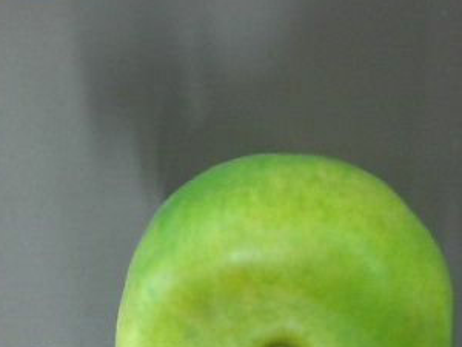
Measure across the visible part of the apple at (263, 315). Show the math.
Actual size ≈ 7.4 cm
Endpoints: (119, 315), (451, 315)
Size in pixels = 451 - 119 = 332 px
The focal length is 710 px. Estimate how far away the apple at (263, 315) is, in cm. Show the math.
Depth = focal length * actual size / size in pixels = 710 * 7.4 / 332 = 15.8 cm
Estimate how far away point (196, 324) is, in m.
0.152
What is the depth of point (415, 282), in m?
0.149
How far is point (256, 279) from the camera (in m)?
0.149
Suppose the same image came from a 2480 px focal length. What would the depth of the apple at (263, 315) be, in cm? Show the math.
Depth = focal length * actual size / size in pixels = 2480 * 7.4 / 332 = 55.3 cm
